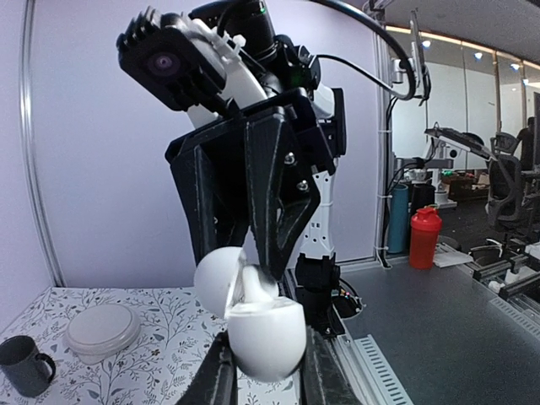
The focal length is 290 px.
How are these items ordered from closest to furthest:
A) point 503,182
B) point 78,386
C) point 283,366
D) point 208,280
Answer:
point 283,366 → point 208,280 → point 78,386 → point 503,182

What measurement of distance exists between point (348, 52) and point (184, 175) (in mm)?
701

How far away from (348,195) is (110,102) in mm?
695

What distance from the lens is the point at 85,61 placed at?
24.46 inches

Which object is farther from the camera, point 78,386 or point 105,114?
point 105,114

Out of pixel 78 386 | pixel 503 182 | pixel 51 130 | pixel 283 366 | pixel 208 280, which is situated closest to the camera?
pixel 283 366

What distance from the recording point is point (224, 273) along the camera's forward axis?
0.096 meters

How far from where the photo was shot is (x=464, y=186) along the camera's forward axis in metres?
3.732

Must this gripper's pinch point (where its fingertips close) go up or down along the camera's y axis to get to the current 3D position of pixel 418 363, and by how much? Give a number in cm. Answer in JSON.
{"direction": "down", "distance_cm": 23.9}

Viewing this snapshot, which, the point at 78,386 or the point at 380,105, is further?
the point at 380,105

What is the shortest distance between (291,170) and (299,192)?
0.054 feet

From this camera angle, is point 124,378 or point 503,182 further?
point 503,182

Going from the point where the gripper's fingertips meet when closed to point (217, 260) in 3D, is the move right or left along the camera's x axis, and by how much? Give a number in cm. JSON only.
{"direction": "left", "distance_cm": 1.8}

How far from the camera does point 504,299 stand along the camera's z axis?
0.509 meters

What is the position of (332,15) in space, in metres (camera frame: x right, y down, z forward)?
(0.176, -0.493, 0.654)

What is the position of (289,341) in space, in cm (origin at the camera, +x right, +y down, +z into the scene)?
(0.6, 3.9, 7.3)

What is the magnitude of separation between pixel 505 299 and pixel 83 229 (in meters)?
1.159

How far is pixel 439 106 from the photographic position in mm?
3458

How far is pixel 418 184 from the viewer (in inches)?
32.16

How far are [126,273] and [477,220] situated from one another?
3.812 meters

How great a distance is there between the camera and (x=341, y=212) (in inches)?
31.10

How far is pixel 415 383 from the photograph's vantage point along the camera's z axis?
0.362m

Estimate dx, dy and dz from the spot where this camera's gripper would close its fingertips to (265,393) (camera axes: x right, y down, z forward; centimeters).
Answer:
(-0.4, 26.0, 29.5)

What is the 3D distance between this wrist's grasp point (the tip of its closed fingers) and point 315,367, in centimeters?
2.5

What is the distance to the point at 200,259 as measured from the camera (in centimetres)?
12.9

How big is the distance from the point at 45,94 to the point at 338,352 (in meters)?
0.986

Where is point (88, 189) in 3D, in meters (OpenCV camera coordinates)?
(-0.505, -0.027, 0.703)
